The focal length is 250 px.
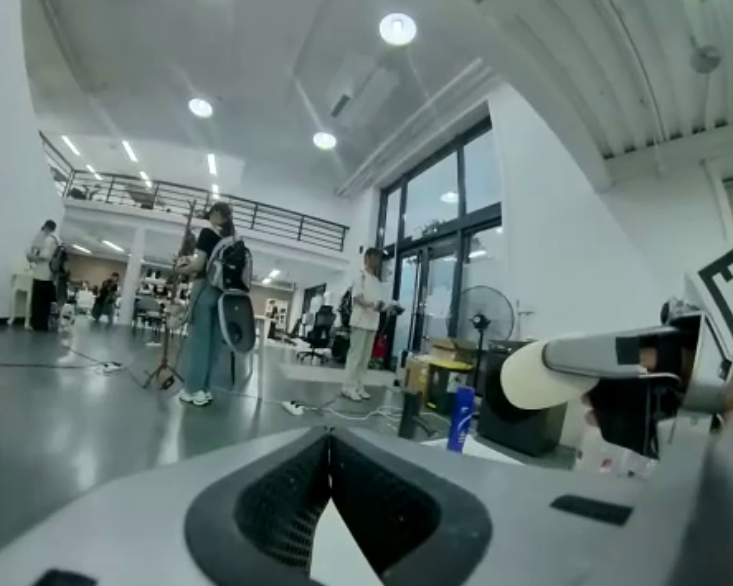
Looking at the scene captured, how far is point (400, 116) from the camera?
4826 millimetres

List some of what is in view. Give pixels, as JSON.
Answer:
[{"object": "soap", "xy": [522, 373]}]

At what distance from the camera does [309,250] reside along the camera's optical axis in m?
6.421

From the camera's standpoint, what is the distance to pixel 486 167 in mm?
3771

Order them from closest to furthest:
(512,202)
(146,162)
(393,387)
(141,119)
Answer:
(512,202), (393,387), (141,119), (146,162)

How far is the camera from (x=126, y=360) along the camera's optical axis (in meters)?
1.933

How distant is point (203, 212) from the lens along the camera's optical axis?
5436mm

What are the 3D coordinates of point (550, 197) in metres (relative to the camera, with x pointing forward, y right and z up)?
(2.512, 2.127, 1.095)

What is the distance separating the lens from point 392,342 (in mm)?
5115

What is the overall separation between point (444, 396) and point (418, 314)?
7.039 feet

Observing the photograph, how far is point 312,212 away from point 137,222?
454.4cm

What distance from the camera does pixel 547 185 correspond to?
2.547m

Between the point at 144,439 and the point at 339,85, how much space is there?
598.6 centimetres

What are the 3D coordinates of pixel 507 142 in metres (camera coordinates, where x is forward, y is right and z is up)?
(3.040, 2.005, 2.075)

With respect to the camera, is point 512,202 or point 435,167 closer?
point 512,202

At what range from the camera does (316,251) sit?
652.4 centimetres

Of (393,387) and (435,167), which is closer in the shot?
(393,387)

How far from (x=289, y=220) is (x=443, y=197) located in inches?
158.09
